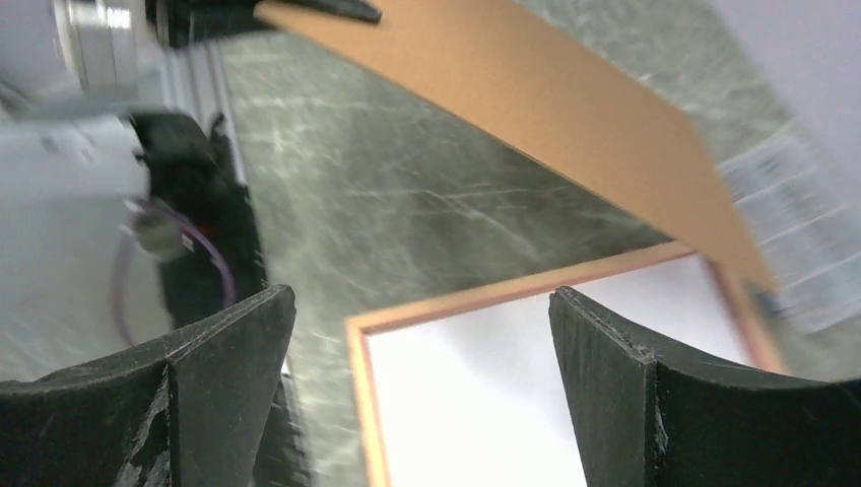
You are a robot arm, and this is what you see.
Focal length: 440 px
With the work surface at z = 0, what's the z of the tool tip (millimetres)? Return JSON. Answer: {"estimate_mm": 358}
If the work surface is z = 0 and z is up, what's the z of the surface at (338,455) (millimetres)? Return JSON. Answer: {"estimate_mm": 0}
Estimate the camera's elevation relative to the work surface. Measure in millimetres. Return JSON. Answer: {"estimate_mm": 504}
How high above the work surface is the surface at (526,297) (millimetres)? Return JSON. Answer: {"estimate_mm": 0}
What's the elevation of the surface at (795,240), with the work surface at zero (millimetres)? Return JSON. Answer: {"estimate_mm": 40}
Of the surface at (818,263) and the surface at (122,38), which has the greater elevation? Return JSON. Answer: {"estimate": "surface at (122,38)"}
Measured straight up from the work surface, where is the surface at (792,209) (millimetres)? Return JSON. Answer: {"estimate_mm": 40}
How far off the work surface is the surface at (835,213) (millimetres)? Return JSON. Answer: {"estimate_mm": 40}
